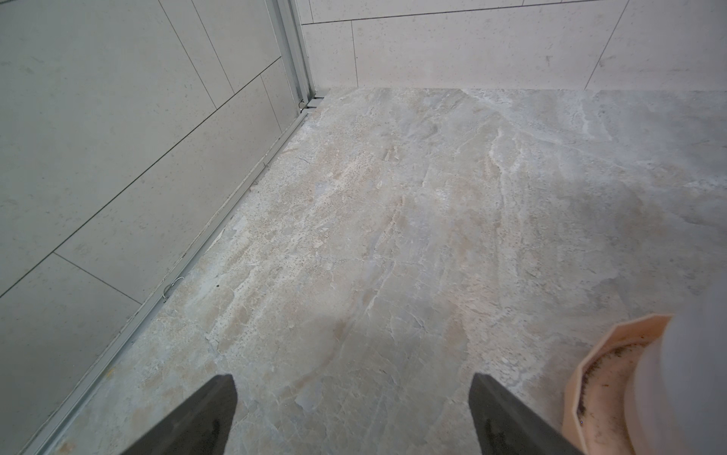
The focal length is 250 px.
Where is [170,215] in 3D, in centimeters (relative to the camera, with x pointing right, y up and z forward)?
(-19.7, 2.3, 27.3)

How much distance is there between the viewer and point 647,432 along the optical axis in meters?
0.10

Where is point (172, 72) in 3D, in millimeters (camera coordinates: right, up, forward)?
(-181, 155, 253)

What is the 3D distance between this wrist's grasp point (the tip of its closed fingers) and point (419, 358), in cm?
7.9

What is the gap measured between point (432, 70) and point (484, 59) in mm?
66

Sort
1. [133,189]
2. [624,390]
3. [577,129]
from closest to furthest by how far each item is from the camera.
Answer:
[624,390] < [133,189] < [577,129]

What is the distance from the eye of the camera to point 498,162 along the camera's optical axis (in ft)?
0.83

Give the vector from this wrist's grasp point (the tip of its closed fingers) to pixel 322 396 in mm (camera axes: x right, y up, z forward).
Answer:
(-19, -39, 60)

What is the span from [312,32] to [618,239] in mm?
430

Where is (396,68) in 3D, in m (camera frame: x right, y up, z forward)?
(0.063, 0.234, 0.372)

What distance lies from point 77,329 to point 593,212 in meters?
0.44

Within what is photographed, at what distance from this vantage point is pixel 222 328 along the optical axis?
19.1 cm

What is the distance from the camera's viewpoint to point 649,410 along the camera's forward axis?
0.11m

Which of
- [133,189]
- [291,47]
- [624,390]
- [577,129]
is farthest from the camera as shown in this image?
[291,47]

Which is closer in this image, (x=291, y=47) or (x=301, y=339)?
(x=301, y=339)

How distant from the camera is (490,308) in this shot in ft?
0.56

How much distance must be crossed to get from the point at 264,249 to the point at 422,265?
140mm

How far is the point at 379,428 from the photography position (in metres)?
0.14

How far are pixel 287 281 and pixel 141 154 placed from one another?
0.18 metres

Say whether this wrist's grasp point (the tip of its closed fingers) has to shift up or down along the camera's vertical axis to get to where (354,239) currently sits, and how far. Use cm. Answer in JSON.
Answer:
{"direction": "up", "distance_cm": 4.9}

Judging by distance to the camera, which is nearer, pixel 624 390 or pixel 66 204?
pixel 624 390

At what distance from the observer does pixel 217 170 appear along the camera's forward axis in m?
0.32

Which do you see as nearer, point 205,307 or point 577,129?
point 205,307

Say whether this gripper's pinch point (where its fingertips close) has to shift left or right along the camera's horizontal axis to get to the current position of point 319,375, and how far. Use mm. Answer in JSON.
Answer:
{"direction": "left", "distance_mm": 22}

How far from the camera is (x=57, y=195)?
19.3cm

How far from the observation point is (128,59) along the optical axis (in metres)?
0.22

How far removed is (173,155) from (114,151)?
0.05 metres
